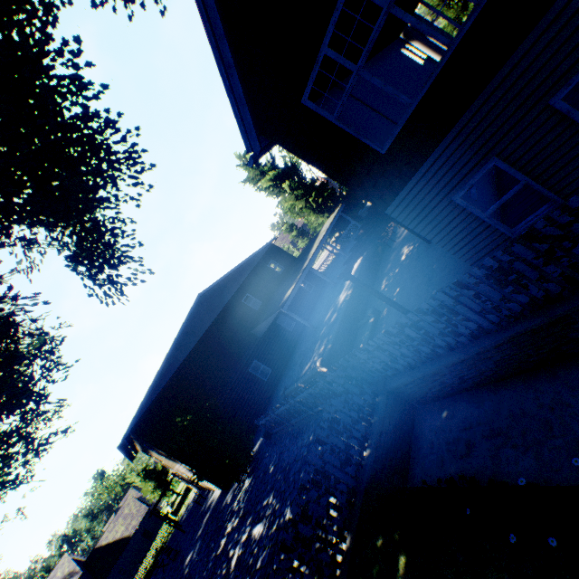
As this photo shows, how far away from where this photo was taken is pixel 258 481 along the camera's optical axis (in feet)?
43.0

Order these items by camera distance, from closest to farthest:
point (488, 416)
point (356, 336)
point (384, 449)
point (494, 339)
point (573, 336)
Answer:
point (573, 336)
point (494, 339)
point (488, 416)
point (384, 449)
point (356, 336)

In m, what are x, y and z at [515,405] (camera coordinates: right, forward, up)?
(4.05, 5.19, -2.08)

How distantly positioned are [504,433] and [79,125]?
13778 millimetres

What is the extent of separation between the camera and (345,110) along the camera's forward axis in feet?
29.9

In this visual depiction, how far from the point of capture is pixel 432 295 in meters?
10.2

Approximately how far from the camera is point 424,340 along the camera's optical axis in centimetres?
596

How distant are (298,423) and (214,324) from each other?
12839 mm

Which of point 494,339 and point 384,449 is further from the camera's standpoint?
point 384,449

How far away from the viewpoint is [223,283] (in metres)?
25.5

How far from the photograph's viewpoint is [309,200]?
29594 mm

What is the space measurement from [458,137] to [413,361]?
4.63 metres

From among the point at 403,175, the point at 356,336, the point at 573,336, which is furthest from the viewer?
the point at 356,336

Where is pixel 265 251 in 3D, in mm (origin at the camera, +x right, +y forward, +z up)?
(-2431, 29359, 3899)

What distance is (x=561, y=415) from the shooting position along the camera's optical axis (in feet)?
14.5

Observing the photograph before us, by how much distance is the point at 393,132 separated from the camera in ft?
19.2

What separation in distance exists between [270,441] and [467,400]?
11365mm

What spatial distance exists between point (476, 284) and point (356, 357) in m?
3.54

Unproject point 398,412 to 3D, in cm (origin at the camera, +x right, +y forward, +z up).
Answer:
(278, 737, -312)

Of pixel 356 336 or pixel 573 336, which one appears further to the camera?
pixel 356 336

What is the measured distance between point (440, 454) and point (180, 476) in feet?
94.2

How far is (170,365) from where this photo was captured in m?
20.3

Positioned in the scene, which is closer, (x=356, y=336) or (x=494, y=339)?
(x=494, y=339)
